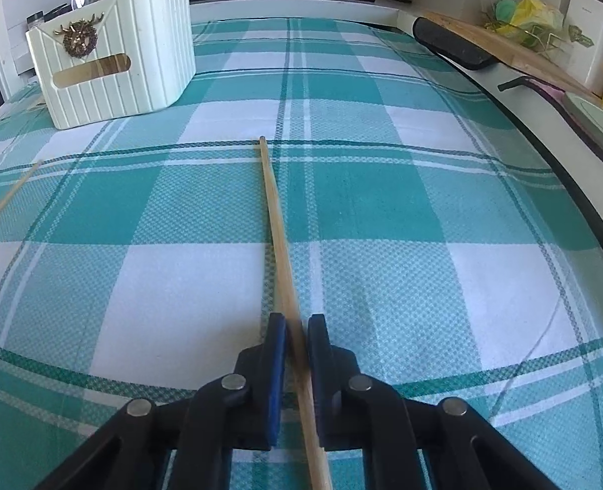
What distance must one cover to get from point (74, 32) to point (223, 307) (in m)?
0.271

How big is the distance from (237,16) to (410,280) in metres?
0.669

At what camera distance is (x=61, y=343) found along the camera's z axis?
0.111m

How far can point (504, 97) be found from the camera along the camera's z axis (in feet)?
0.918

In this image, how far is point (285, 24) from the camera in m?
0.501

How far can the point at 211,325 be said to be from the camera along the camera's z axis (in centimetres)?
12.7

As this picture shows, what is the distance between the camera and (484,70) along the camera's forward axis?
0.304 m

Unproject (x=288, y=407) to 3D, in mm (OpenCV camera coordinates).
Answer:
(-5, 63, 106)

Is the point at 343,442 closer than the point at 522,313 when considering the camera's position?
Yes

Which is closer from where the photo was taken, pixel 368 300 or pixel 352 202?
pixel 368 300

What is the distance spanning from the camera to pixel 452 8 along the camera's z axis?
599mm

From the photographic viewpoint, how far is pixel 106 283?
0.442 feet

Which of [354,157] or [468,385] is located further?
[354,157]

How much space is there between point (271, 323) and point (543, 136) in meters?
0.320

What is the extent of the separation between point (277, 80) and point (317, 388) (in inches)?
12.13

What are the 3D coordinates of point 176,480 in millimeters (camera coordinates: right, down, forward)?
(-24, 46, 43)

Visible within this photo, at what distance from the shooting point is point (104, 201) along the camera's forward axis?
0.173 metres

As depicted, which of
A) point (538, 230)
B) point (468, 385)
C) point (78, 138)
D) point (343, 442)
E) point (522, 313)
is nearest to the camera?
point (343, 442)

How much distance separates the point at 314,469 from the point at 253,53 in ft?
1.483

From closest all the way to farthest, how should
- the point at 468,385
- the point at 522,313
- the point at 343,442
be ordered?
the point at 343,442 → the point at 468,385 → the point at 522,313

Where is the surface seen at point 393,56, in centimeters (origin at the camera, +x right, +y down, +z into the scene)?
(14.4, -28.8, 39.3)

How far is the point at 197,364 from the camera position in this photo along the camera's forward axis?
0.115m

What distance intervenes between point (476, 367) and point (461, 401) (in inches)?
2.54
